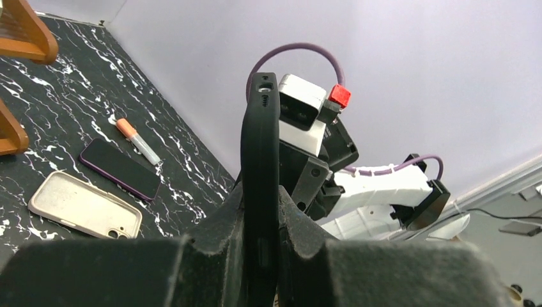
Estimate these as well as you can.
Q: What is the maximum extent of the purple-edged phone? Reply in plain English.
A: Somewhere around 0.144 meters.
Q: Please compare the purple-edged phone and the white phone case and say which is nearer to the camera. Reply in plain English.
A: The white phone case is in front.
